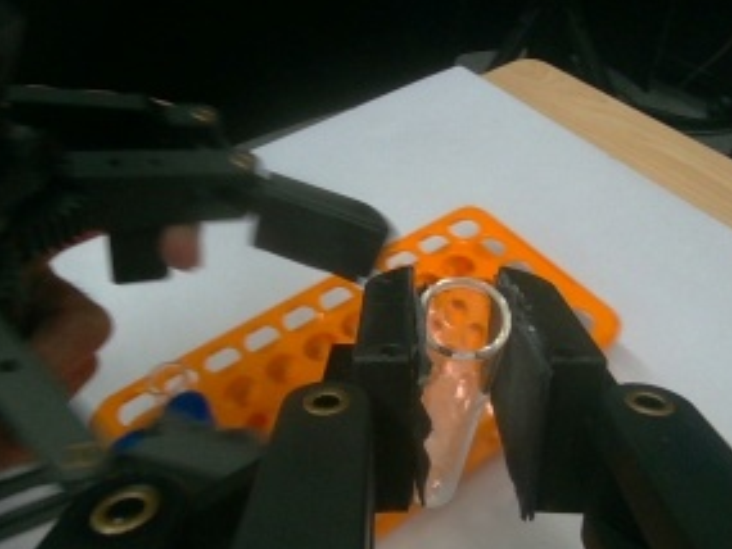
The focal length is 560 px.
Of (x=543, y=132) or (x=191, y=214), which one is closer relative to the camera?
(x=191, y=214)

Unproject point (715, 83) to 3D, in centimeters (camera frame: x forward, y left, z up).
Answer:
(134.9, -87.6, 48.0)

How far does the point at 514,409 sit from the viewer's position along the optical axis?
0.083 m

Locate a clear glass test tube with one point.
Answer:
(455, 375)

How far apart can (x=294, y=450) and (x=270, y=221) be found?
4.43 inches

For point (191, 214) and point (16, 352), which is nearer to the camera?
point (16, 352)

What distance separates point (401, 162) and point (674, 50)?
1.221 meters

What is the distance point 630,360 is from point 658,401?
271 mm

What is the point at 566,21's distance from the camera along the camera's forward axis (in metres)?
1.406

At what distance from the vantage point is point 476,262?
1.020 ft

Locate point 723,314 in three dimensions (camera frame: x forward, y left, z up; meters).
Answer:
(0.325, -0.217, -0.024)

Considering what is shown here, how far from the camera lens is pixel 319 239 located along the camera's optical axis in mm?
167

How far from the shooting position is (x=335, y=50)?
3.547 feet

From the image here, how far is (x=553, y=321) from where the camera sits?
8.2cm

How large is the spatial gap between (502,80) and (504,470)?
1.402ft

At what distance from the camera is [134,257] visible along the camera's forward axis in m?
0.181

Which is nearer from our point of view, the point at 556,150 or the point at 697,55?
the point at 556,150

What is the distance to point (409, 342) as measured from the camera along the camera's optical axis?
78 millimetres
